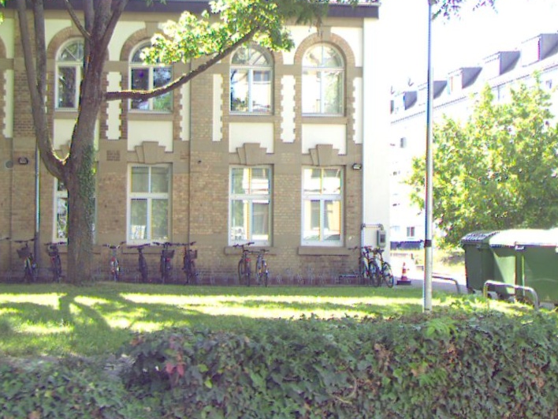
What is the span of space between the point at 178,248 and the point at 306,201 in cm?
411

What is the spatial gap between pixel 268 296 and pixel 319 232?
9884mm

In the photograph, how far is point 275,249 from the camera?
2239 centimetres

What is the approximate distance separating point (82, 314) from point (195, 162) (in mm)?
11781

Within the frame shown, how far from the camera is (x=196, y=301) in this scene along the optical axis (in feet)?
40.4

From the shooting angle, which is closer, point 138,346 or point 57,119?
point 138,346

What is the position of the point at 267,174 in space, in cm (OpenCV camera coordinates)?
(-39, -96, 2266)

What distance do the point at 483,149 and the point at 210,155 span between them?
60.9 feet

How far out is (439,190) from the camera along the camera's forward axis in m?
38.2

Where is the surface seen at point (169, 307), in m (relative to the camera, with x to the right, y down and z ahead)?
(-1.66, 1.41, 11.49)

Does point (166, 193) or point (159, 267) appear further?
point (166, 193)

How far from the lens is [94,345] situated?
7.72 metres

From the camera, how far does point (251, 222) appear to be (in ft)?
75.6

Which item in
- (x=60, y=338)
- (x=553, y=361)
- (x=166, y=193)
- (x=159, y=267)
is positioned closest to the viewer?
(x=553, y=361)

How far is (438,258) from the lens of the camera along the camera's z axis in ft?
120

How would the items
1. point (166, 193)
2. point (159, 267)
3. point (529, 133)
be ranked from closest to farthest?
point (159, 267) < point (166, 193) < point (529, 133)

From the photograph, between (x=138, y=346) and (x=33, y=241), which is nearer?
(x=138, y=346)

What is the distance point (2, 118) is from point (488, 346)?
61.4 ft

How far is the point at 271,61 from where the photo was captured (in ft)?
74.0

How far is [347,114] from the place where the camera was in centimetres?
2290

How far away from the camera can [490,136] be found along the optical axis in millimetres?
37881

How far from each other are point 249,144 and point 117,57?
4.46 metres

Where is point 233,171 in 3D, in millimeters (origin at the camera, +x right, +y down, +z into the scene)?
(-1390, -1076, 22962)
